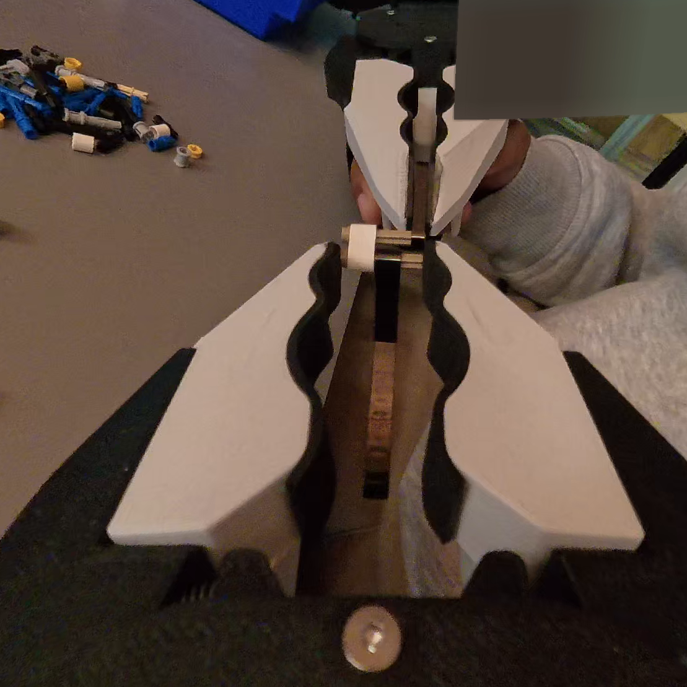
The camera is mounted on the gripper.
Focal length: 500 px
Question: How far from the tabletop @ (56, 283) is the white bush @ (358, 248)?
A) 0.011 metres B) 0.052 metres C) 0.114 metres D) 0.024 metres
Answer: C

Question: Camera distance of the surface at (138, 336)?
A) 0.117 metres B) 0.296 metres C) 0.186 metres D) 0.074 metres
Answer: C

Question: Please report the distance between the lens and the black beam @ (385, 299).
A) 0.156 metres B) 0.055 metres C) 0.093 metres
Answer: A

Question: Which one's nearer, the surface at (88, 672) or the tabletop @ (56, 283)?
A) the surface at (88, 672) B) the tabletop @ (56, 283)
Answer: A

